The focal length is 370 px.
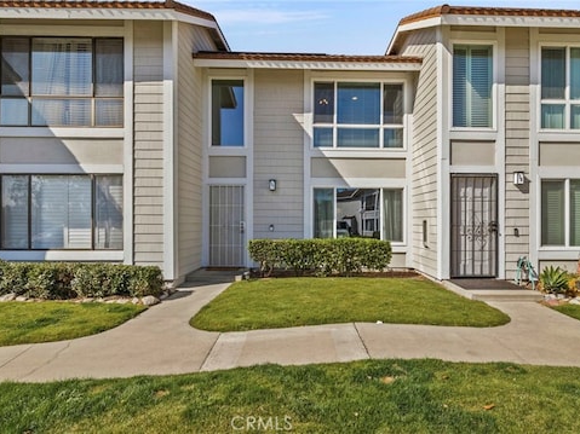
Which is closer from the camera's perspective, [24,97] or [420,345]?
[420,345]

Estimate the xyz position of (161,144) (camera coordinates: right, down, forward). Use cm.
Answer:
(-284, -162, 831)

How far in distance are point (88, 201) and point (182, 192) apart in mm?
2028

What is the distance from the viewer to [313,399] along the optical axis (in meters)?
3.13

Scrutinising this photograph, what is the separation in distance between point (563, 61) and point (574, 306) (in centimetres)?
595

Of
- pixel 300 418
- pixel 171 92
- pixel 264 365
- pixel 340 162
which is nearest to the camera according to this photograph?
pixel 300 418

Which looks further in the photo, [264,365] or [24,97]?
[24,97]

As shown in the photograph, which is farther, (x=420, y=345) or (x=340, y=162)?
(x=340, y=162)

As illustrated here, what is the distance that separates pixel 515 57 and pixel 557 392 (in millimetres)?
8048

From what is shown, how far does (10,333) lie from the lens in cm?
522

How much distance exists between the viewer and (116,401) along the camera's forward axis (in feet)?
10.4

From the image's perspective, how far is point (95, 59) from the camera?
27.8ft

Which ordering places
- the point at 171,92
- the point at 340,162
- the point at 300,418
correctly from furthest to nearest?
the point at 340,162
the point at 171,92
the point at 300,418

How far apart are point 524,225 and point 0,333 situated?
1015cm

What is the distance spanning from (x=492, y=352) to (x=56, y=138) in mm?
9338

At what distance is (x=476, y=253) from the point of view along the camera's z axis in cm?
853

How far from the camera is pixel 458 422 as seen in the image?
2746 mm

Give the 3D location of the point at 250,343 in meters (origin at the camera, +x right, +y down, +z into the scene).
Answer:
(-0.50, 1.62, 4.69)

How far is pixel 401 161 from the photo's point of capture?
402 inches

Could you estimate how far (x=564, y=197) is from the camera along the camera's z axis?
846 centimetres

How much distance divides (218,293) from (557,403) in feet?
19.9

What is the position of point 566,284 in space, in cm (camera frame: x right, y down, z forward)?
(565, 139, 724)

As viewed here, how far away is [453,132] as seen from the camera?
331 inches
